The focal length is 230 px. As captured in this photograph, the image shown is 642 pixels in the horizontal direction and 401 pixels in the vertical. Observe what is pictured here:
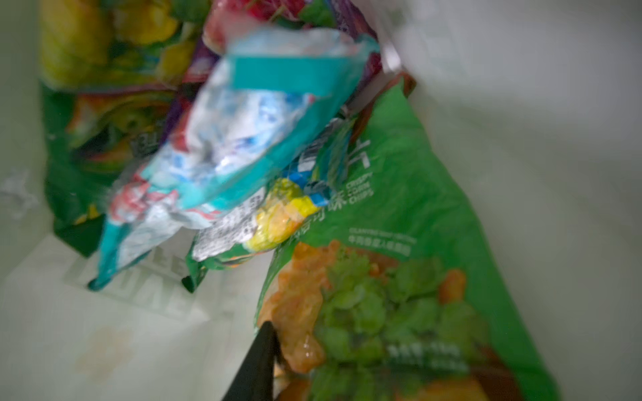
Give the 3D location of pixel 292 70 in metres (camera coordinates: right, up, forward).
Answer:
(-0.004, 0.034, 0.062)

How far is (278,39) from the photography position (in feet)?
0.208

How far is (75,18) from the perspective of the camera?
0.267ft

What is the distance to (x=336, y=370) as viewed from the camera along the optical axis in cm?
6.8

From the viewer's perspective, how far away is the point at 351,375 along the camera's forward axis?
6.3 centimetres

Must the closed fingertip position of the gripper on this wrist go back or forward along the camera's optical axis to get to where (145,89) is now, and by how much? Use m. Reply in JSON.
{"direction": "forward", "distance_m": 0.026}

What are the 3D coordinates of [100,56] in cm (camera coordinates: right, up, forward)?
(-8.8, 5.9, 9.6)

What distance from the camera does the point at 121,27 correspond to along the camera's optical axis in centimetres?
9.6

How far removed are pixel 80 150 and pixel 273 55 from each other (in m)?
0.120

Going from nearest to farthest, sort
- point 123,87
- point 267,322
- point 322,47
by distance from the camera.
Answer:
1. point 322,47
2. point 267,322
3. point 123,87

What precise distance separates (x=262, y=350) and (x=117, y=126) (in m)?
0.130

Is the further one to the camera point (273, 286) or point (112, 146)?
point (112, 146)

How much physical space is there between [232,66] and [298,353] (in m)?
0.083

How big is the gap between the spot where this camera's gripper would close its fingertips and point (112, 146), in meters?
0.136

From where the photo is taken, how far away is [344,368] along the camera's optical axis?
6.6 cm

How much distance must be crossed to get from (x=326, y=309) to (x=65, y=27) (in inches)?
5.24

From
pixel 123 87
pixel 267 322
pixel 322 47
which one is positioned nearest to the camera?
pixel 322 47

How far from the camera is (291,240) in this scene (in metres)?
0.114

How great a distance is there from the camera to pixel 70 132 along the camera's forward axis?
0.107m

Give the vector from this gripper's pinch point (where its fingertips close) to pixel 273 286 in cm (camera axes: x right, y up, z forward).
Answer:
(-1.4, 1.5, 0.6)

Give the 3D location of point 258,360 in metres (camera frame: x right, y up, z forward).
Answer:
(-0.015, -0.045, 0.069)

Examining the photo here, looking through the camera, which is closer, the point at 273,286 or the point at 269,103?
the point at 269,103

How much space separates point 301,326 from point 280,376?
15 millimetres

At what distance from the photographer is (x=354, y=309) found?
74mm

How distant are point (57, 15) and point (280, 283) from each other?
0.123 m
